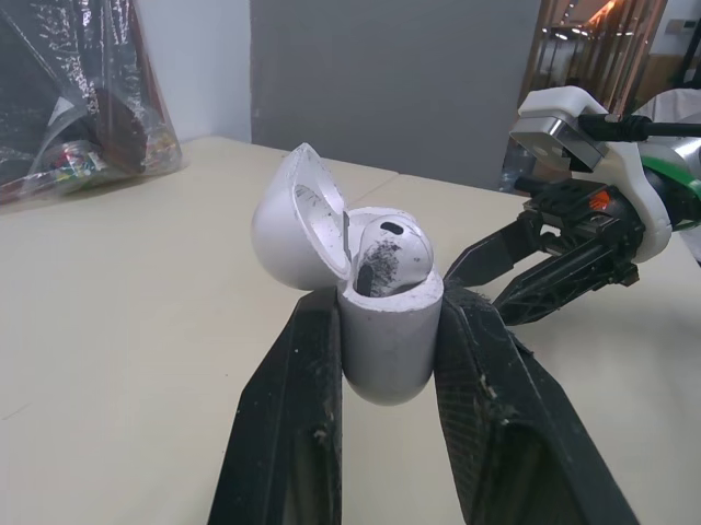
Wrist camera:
Input: How much larger is the depth of point (x=57, y=138) than that of point (x=477, y=510)?
Output: Approximately 39.2 cm.
Input: Which of the case at (x=390, y=329) and point (x=128, y=65) is at the front, depth-wise?
Output: The case at (x=390, y=329).
Input: Please verify whether the lens is less than 10 cm from point (x=512, y=371). Yes or no?
Output: Yes.
Input: What's the straight distance from the case at (x=390, y=329) over to point (x=446, y=421)?
Output: Approximately 1.9 cm.
Input: Which lies at a shorter distance from the camera: point (x=446, y=421) or point (x=542, y=46)?
Output: Point (x=446, y=421).
Input: What's the camera's distance to point (x=355, y=223)?
Output: Approximately 8.8 cm.
Input: Between point (x=355, y=223) and point (x=57, y=138), what's the distance?
Output: Approximately 49.9 cm.
